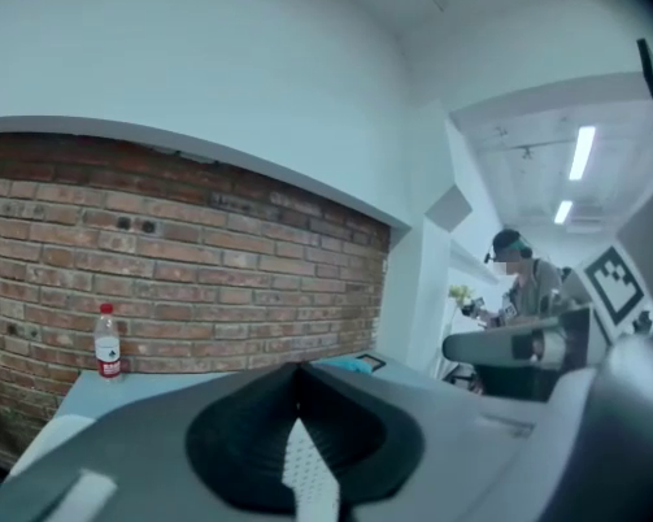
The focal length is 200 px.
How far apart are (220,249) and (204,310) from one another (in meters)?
0.20

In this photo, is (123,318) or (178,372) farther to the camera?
(178,372)

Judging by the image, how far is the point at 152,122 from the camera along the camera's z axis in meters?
0.29

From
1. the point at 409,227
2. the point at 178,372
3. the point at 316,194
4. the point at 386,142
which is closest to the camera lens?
the point at 178,372

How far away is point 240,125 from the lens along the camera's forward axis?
432 millimetres

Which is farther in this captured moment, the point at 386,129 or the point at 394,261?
the point at 394,261

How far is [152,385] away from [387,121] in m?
1.41

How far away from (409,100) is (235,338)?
62.79 inches

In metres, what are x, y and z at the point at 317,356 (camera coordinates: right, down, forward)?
(-0.031, 0.411, 0.791)

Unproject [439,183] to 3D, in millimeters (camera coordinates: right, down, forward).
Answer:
(558, -373, 886)

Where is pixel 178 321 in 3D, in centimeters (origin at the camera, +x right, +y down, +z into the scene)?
(-42.6, 17.8, 45.5)

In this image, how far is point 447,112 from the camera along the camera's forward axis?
0.91 metres

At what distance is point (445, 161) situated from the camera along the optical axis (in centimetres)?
86.2

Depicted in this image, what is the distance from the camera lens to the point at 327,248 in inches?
31.81

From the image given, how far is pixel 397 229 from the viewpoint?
105.5 cm

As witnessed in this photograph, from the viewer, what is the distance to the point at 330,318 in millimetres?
831

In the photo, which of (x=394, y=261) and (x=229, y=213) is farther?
(x=394, y=261)

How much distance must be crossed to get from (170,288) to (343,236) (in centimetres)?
68.5

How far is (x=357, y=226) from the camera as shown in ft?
3.02

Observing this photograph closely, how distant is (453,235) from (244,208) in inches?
56.40

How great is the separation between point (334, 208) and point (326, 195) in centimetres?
11.6

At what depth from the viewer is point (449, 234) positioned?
3.895ft

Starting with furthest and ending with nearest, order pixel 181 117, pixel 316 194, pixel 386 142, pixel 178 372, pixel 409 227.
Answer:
pixel 409 227 > pixel 386 142 > pixel 316 194 > pixel 178 372 > pixel 181 117
